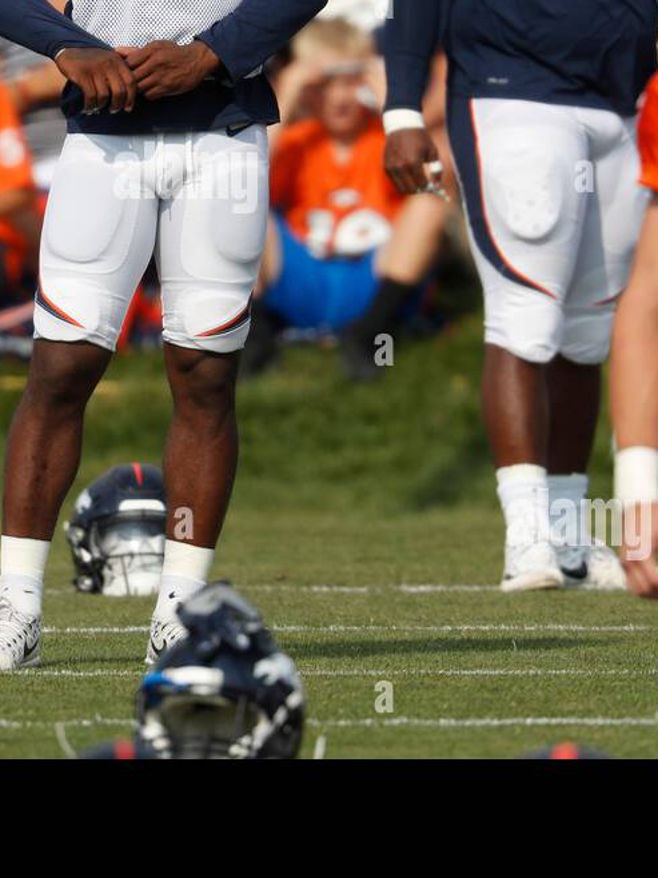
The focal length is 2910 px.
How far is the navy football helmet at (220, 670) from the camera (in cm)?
475.4
